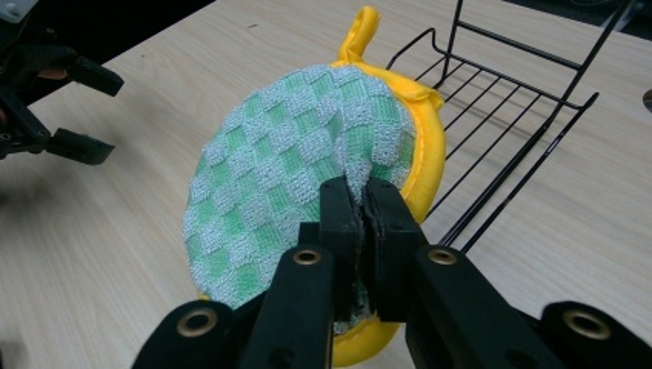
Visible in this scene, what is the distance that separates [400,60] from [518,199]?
0.197 m

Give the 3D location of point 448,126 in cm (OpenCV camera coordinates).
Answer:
(11.2, -5.2, 30.5)

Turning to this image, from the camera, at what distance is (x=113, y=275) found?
263 mm

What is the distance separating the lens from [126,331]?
237mm

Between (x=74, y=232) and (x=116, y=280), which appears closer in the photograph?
(x=116, y=280)

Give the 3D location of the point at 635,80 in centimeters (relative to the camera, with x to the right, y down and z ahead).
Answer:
(29.1, -9.7, 31.2)

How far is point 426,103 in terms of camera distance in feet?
0.405

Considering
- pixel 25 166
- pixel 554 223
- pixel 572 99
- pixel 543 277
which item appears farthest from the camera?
pixel 25 166

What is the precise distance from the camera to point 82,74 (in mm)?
310

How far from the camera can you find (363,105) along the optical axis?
0.334 ft

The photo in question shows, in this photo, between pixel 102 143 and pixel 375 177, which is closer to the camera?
pixel 375 177

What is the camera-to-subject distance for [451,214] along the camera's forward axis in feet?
0.841

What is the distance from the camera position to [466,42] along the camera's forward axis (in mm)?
375

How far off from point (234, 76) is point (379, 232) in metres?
0.366

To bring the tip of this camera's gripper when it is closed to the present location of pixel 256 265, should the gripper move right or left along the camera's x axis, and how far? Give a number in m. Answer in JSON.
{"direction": "left", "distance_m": 0.030}

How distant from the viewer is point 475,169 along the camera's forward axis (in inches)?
10.92

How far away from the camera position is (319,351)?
4.8 cm

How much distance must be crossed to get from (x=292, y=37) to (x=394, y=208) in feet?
1.299

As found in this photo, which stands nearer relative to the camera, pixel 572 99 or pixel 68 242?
pixel 68 242

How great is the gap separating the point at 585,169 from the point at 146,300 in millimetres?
355

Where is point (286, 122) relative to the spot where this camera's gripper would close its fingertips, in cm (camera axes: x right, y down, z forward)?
(-2.3, -2.9, 0.7)

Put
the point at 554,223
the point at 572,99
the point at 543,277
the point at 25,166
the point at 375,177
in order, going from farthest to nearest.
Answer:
1. the point at 25,166
2. the point at 572,99
3. the point at 554,223
4. the point at 543,277
5. the point at 375,177

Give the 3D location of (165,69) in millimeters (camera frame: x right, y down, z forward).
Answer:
(-203, -145, 421)

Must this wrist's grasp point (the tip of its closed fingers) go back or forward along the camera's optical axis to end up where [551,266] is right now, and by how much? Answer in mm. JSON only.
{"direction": "forward", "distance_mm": 113}

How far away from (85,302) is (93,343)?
0.035m

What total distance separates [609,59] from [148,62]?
529mm

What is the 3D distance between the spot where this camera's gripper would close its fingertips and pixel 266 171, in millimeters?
31
